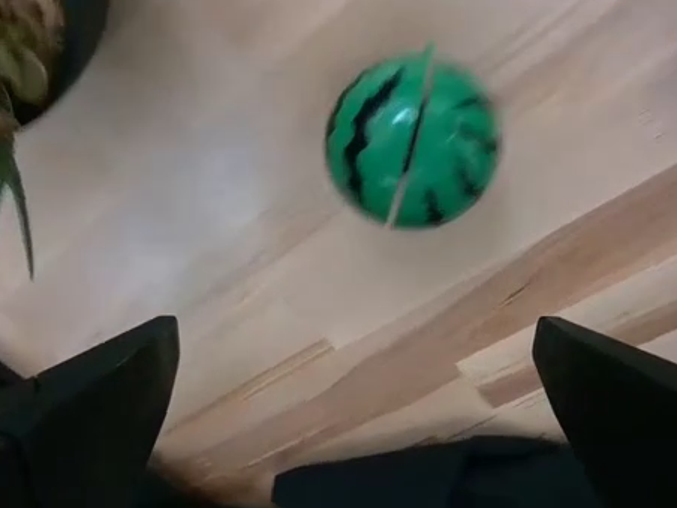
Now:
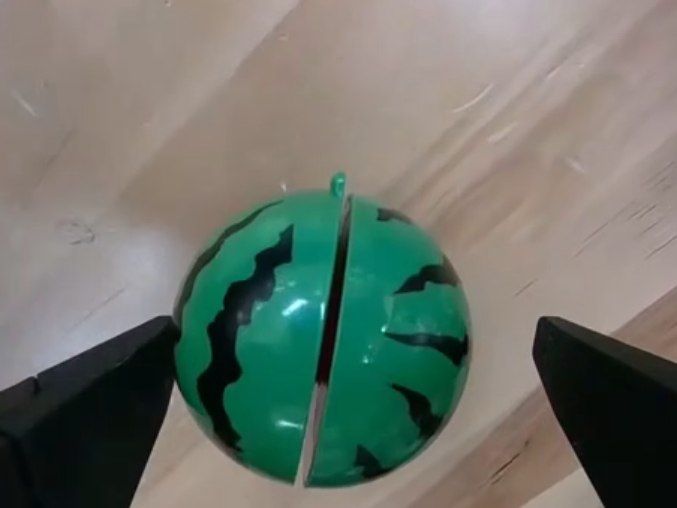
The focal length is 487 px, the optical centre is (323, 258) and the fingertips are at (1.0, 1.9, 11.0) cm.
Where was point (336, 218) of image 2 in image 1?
[427, 68]
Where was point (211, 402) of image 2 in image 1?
[351, 160]
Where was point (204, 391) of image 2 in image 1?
[347, 154]
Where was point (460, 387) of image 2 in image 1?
[490, 171]
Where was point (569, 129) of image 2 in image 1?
[598, 41]
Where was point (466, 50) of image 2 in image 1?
out of view
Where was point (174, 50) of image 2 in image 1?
out of view
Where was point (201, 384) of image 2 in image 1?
[346, 150]
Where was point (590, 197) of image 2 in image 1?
[606, 93]
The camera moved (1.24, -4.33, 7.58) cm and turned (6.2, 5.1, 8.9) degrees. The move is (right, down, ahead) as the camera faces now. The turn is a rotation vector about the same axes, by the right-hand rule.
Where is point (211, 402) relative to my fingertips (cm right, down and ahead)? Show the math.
Match in image 1: (351, 160)
Lens distortion: small
Corrected for the turn = (351, 160) rotated by (-6.2, -5.1, -8.9) degrees = (296, 214)
Disparity in y = 214 - 402 = -188 px
Pixels from centre = 214 - 258 = -44 px
Depth = (focal length · move down - pixels from centre · move ahead) / disparity = (487 · (-4.33) - (-44) · 7.58) / (-188) = (-2108.71 - (-333.52)) / (-188) = -1775.19 / (-188) = 9.4 cm
Right of the camera = (x - centre x) · depth / focal length = (211 - 323) · 9.4 / 487 = -2.2 cm
Down from the camera = (y - centre y) · depth / focal length = (402 - 258) · 9.4 / 487 = 2.8 cm
From the fingertips = (right, down, depth) - fingertips = (-2.2, 2.8, 9.4) - (1.0, 1.9, 11.0) = (-3.2, 0.9, -1.6) cm
If I closed now, would that point be between the fingertips? maybe
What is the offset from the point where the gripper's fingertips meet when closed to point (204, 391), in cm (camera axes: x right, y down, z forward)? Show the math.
Match in image 1: (347, 154)
Lens distortion: small
Corrected for the turn = (347, 154) rotated by (-6.2, -5.1, -8.9) degrees = (292, 209)
Disparity in y = 209 - 391 = -182 px
Pixels from centre = 209 - 258 = -49 px
Depth = (focal length · move down - pixels from centre · move ahead) / disparity = (487 · (-4.33) - (-49) · 7.58) / (-182) = (-2108.71 - (-371.42)) / (-182) = -1737.29 / (-182) = 9.5 cm
Right of the camera = (x - centre x) · depth / focal length = (204 - 323) · 9.5 / 487 = -2.3 cm
Down from the camera = (y - centre y) · depth / focal length = (391 - 258) · 9.5 / 487 = 2.6 cm
From the fingertips = (right, down, depth) - fingertips = (-2.3, 2.6, 9.5) - (1.0, 1.9, 11.0) = (-3.3, 0.7, -1.5) cm
If I closed now, would that point be between the fingertips? maybe
